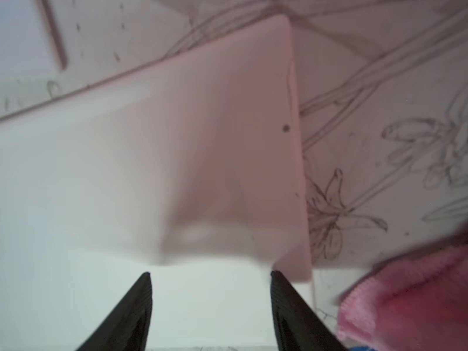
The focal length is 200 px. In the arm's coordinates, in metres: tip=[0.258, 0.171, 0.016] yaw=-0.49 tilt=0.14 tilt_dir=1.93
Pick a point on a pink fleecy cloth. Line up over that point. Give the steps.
Pink fleecy cloth: pixel (425, 306)
Where the gripper would land: (214, 264)
Error right in the picture ≈ 0.096 m
Error up in the picture ≈ -0.002 m
Picture right, in the arm's axes = (cos(yaw), sin(yaw)) = (cos(-0.49), sin(-0.49)) = (0.882, -0.471)
Picture up, in the arm's axes = (-sin(yaw), cos(yaw)) = (0.471, 0.882)
Move = error right * picture right + error up * picture up = 0.096 * (0.882, -0.471) + (-0.002) * (0.471, 0.882) = (0.084, -0.047) m
Goal = tip + move = (0.258, 0.171) + (0.084, -0.047) = (0.342, 0.124) m
Length of the move = sqrt(0.084^2 + (-0.047)^2) = 0.096 m
Lined up already (within 0.02 m)? 0.096 >= 0.02, so no
